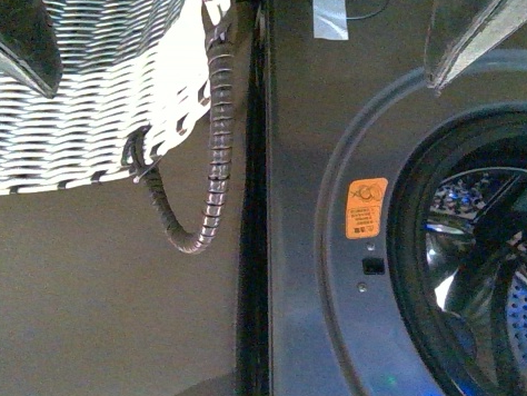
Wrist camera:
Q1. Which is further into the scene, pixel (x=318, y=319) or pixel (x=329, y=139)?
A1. pixel (x=329, y=139)

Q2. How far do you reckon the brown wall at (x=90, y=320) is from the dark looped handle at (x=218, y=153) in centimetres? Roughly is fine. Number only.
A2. 23

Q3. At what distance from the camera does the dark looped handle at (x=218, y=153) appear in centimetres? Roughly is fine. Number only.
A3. 21

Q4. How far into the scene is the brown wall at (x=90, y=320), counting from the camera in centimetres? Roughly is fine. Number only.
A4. 37

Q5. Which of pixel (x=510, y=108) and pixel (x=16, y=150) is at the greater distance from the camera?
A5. pixel (x=510, y=108)

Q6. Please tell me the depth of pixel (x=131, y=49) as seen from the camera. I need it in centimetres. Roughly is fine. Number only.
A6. 40

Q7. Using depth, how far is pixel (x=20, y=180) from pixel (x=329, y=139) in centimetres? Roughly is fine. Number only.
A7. 27

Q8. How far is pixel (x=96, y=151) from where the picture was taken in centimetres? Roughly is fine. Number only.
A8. 35

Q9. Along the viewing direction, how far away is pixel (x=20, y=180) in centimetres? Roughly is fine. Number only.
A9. 36

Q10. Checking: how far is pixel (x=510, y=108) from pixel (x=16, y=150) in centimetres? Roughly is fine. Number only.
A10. 49

